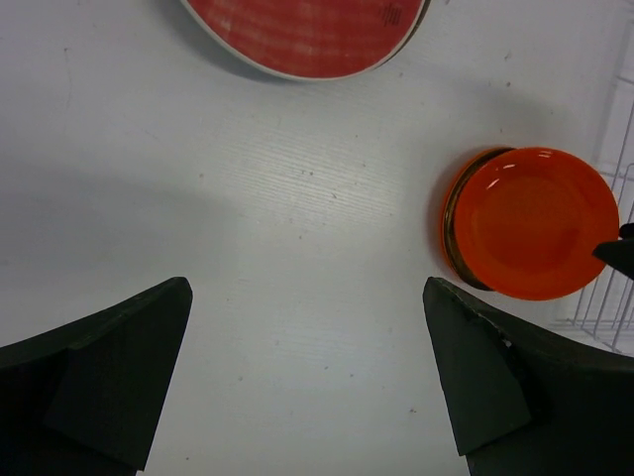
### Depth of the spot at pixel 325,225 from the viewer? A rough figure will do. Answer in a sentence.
The camera is 14 inches from the spot at pixel 325,225.

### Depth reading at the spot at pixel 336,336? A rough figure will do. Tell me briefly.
Close to 15 inches.

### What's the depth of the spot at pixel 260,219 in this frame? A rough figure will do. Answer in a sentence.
That's 13 inches.

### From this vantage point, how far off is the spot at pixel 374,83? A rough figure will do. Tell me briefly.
About 14 inches.

